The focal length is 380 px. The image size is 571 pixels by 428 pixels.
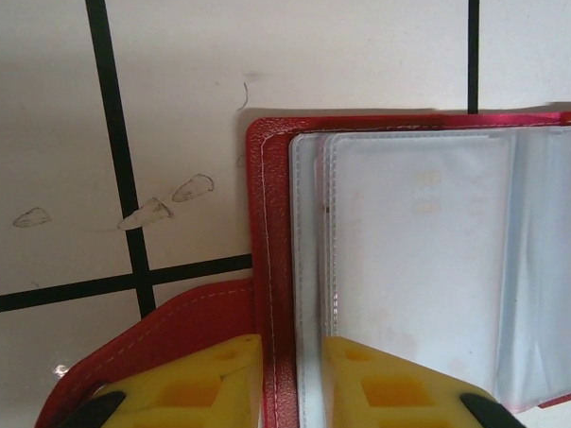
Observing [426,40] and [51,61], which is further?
[426,40]

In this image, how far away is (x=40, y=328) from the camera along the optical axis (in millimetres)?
87

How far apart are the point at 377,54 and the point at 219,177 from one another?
54mm

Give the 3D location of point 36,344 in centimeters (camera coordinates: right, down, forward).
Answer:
(-5.9, 3.1, 8.8)

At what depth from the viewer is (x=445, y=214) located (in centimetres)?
10.8

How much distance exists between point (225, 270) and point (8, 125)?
0.058 m

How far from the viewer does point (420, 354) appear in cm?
11.6

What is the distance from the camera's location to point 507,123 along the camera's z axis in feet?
0.372

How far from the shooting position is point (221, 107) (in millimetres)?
91

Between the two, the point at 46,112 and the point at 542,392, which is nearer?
the point at 46,112

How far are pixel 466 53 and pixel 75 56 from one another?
10.3 cm

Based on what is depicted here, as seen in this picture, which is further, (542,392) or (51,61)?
(542,392)

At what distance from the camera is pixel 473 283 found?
11.8 centimetres

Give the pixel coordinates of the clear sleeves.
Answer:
[421,263]

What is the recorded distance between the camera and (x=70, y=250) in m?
0.087

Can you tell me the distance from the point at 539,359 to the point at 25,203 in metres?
0.168

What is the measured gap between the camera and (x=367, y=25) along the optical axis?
0.099 m

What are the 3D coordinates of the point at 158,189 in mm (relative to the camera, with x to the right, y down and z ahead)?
(-31, -6, 90)
